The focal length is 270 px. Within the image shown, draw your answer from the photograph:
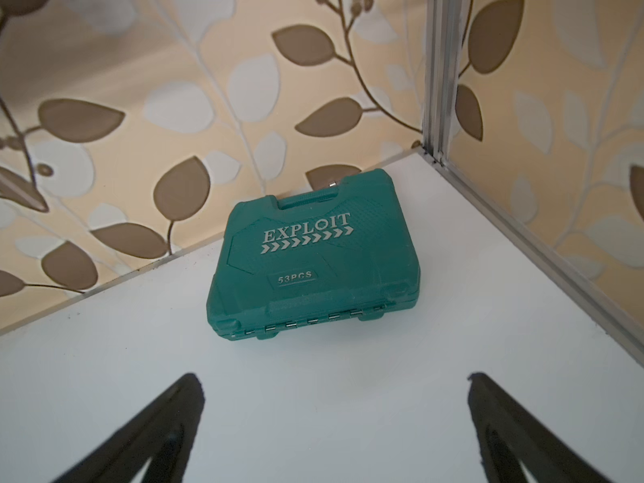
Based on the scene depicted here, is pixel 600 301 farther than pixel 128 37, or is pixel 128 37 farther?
pixel 128 37

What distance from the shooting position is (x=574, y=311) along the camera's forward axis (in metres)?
0.276

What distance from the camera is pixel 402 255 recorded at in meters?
0.303

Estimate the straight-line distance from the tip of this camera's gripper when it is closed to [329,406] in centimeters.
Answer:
20.9

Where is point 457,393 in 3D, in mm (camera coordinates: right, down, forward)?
(129, 135, 256)

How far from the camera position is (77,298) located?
48.0 centimetres

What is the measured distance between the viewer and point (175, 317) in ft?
1.301

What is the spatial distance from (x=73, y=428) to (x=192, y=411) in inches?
14.65

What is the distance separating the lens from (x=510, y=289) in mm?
304

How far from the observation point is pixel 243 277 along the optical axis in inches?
13.03

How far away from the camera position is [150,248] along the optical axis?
0.480 meters

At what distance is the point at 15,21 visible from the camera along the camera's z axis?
282 mm

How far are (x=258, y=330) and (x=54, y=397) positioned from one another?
0.966ft

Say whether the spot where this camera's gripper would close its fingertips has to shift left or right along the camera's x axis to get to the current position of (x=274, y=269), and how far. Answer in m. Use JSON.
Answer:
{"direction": "left", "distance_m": 0.060}

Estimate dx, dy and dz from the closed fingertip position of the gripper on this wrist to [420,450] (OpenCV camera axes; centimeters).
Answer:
(8.3, 12.2, 14.2)

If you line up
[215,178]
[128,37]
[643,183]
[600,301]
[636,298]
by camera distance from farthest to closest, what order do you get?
[215,178] > [128,37] > [600,301] > [636,298] > [643,183]

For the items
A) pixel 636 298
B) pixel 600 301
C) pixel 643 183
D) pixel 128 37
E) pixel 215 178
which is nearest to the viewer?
pixel 643 183

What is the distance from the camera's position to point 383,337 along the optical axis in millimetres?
303

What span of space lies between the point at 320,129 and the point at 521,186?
11.46 inches

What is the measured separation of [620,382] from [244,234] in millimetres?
417

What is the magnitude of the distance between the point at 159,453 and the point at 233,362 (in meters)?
0.264

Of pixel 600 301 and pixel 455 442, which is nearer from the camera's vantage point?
pixel 455 442

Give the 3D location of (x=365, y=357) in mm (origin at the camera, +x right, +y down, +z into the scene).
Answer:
(49, 117, 295)

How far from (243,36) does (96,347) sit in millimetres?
444

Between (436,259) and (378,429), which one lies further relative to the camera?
(436,259)

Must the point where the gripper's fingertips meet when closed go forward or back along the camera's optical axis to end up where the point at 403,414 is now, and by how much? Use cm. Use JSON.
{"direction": "forward", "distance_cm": 16.0}

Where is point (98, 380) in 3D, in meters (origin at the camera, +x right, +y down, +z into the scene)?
(-0.288, 0.168, 0.364)
